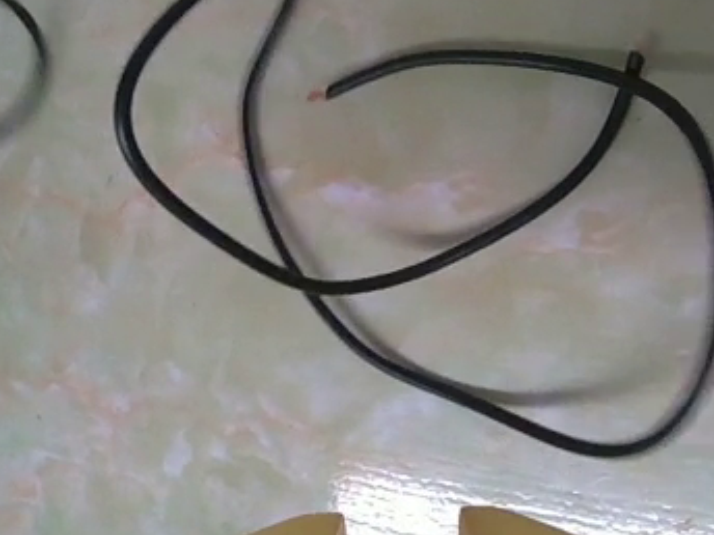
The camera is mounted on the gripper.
Measured in 3D, the distance from the point at <416, 332> to the point at <617, 262> is five centimetres.
The range from the camera to the point at <395, 312> is nineteen centimetres.
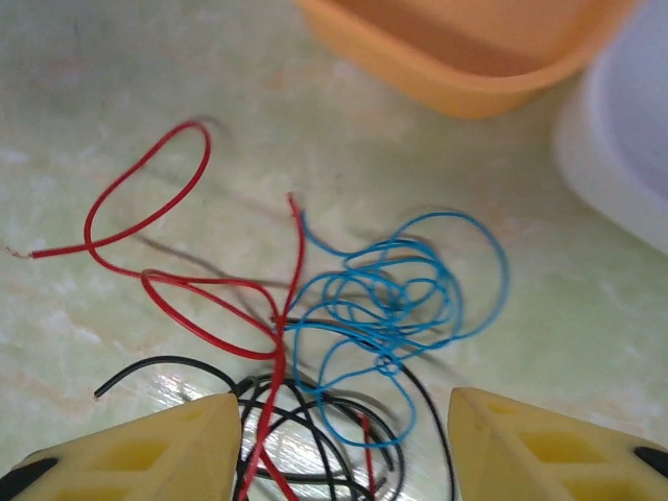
Measured in 3D, the distance from the point at <106, 451> to the point at <301, 385> is sixteen centimetres.
The range from the camera to the point at <106, 451> is seven centimetres.
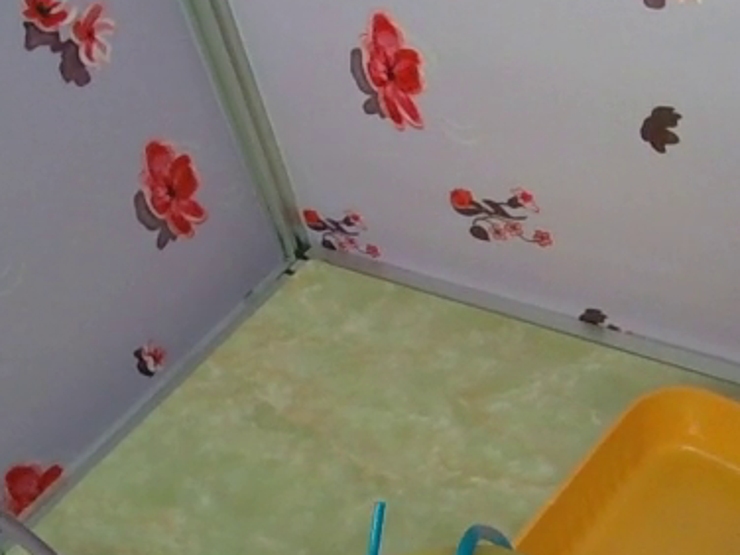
Measured in 3D, the distance from the point at <270, 24> to the point at <243, 422> is forty centimetres.
The range from the camera to the point at <28, 235> is seventy-four centimetres.
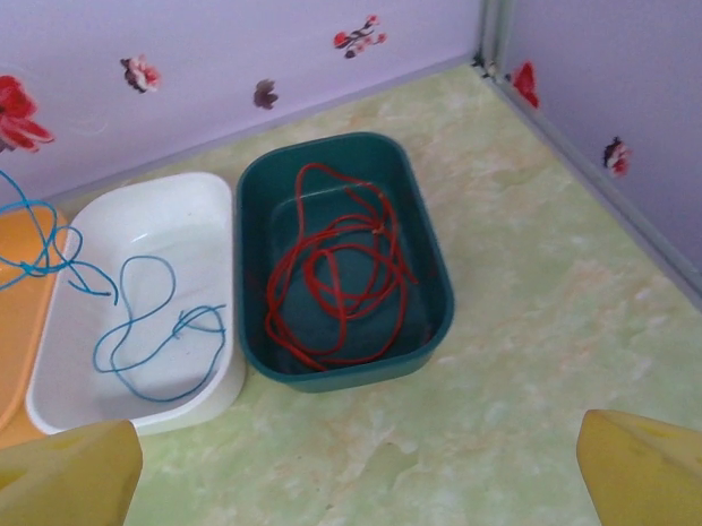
Measured in 3D, the distance from the point at <639, 179> to the point at <53, 471> is fifty-four centimetres.
The range from the camera to the point at <362, 26> is fifty-four centimetres.
